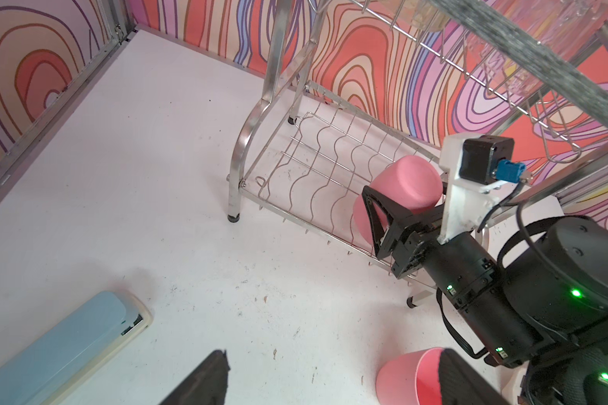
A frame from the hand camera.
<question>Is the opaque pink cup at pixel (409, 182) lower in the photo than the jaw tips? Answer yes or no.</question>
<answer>No.</answer>
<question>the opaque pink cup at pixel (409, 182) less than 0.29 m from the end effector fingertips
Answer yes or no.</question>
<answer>Yes.</answer>
